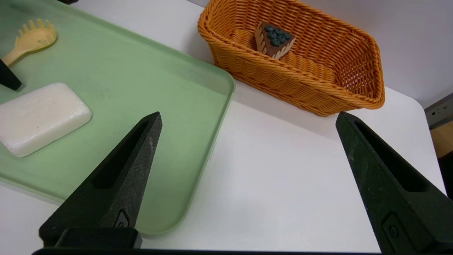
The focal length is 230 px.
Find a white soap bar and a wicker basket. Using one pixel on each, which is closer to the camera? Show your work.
White soap bar: pixel (46, 113), depth ~ 25.5 cm
Wicker basket: pixel (320, 90), depth ~ 32.6 cm
Depths: 25.5 < 32.6
Answer: white soap bar
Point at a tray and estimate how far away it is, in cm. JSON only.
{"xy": [132, 77], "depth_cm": 34.4}
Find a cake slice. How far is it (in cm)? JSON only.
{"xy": [274, 39], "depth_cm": 37.6}
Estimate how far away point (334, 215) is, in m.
0.31
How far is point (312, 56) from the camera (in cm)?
46.0
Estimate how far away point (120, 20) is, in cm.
40.2
